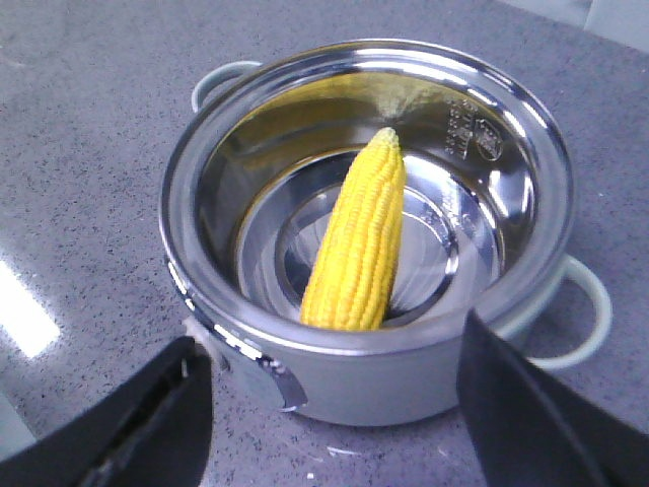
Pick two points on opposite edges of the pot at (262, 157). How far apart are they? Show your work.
Physical span: about 25.0 cm
Opposite edges: (321, 48), (427, 416)
Span in pixels = sqrt((427 - 321)^2 + (416 - 48)^2) = 383 px
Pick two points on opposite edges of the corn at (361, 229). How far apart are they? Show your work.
Physical span: about 4.8 cm
Opposite edges: (329, 220), (399, 240)
Span in pixels = sqrt((399 - 329)^2 + (240 - 220)^2) = 73 px
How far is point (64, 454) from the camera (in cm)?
7.0
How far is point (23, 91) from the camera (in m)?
0.597
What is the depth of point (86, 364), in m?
0.387
